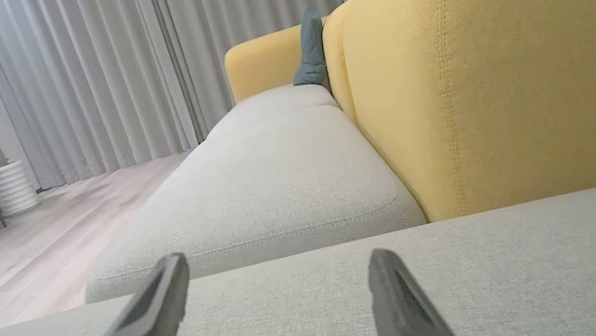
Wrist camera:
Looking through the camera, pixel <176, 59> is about 375.8cm away.
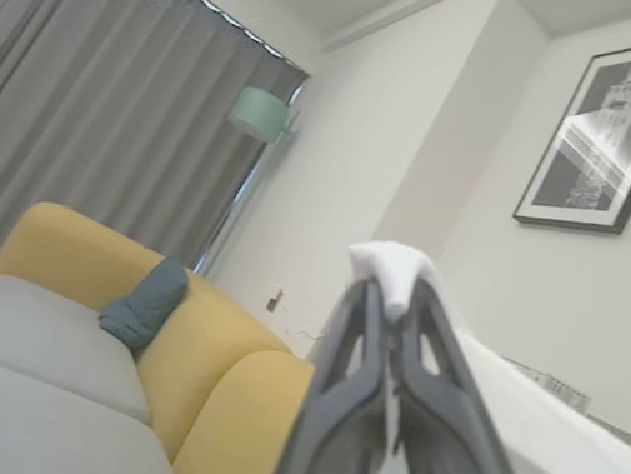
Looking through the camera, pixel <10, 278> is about 247.2cm away.
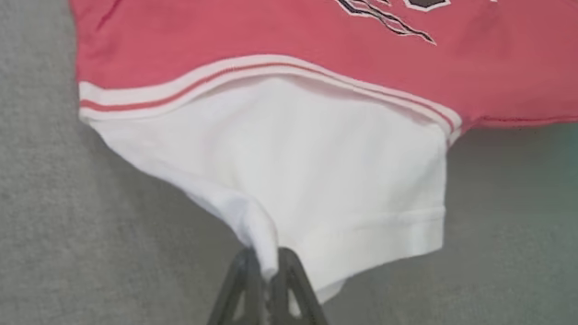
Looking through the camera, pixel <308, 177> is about 14.6cm away.
